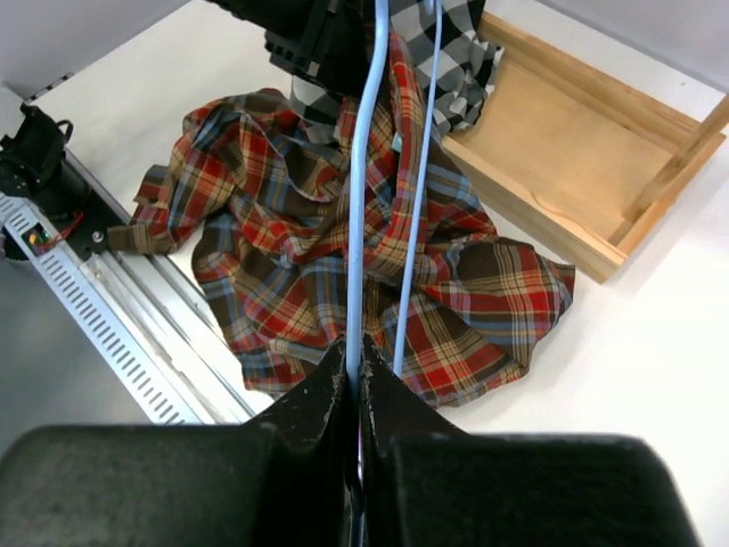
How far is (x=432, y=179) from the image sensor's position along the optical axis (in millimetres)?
416

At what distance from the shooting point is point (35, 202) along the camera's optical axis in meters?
0.556

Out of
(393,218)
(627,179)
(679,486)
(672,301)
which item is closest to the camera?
(393,218)

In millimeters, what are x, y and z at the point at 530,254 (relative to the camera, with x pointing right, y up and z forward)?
(172, 23, 462)

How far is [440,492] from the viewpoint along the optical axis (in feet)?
0.101

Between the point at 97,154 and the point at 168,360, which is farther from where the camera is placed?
the point at 97,154

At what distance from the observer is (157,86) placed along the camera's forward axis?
2.290 feet

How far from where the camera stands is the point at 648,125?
579mm

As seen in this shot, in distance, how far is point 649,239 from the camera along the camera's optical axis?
1.769ft

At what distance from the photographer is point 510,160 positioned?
59.4 cm

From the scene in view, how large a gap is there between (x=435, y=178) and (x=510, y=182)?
5.98 inches

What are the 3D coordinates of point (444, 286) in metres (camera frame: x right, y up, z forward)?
(0.079, -0.009, 0.439)

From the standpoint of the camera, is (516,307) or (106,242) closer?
(516,307)

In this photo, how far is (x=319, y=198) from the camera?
0.471 meters

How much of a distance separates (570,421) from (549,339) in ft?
0.291

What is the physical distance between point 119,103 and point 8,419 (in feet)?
1.556

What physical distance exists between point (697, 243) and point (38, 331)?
80.6 centimetres

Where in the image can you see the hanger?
(357, 194)
